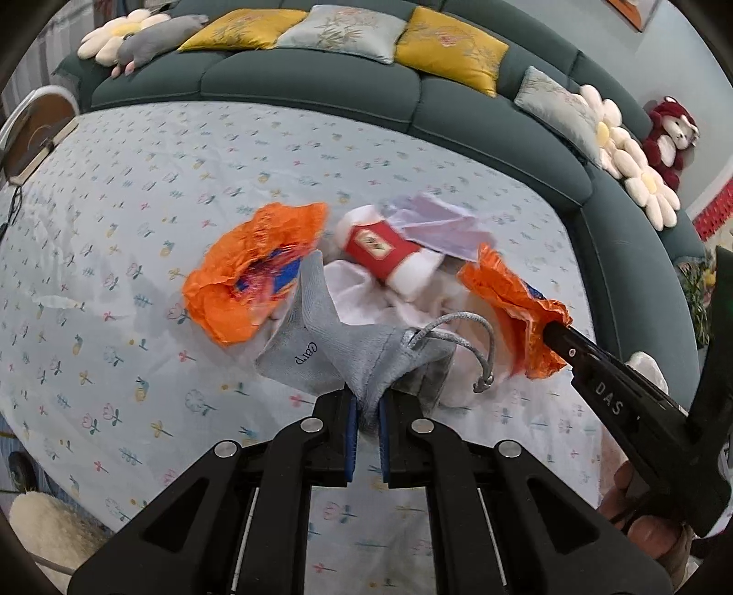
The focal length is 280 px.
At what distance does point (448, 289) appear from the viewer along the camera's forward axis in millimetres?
266

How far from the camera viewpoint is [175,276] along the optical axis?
21.3 centimetres

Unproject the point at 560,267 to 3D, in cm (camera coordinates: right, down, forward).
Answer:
(28.3, -4.5, 34.2)

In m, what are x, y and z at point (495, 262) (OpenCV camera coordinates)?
(0.095, -0.027, 0.193)

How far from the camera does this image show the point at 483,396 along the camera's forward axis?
22.7 cm

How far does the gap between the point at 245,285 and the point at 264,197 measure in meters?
0.115

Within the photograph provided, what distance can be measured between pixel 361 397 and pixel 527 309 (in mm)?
139

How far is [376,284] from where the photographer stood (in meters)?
0.219

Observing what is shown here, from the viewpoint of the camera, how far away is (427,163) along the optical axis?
0.377 m

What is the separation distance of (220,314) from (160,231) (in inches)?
5.51

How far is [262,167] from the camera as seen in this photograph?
0.300m

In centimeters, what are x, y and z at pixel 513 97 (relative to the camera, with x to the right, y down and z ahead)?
(64.3, -88.5, 88.6)

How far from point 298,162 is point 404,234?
167 millimetres

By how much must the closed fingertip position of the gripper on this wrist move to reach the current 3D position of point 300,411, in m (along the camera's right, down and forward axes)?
(-0.049, 0.048, 0.060)

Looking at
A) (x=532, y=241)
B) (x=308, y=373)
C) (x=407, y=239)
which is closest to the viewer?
(x=308, y=373)

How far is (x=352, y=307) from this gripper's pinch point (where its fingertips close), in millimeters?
84

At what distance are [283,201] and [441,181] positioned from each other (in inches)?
8.61

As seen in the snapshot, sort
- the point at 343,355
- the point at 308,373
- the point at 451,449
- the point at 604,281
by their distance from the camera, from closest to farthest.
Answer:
the point at 451,449 < the point at 343,355 < the point at 308,373 < the point at 604,281

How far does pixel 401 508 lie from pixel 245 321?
183mm

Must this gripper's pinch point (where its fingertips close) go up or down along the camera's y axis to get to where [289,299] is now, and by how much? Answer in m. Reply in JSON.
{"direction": "up", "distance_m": 0.034}

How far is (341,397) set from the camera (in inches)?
3.73

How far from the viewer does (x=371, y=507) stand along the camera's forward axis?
16.6 centimetres

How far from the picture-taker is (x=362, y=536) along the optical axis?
152 mm

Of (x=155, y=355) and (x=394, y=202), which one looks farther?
(x=394, y=202)

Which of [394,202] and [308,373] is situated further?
[394,202]

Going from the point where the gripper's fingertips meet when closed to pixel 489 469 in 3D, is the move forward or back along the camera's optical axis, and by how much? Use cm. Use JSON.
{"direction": "back", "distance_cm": 6.9}

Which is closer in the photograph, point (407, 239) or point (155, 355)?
point (155, 355)
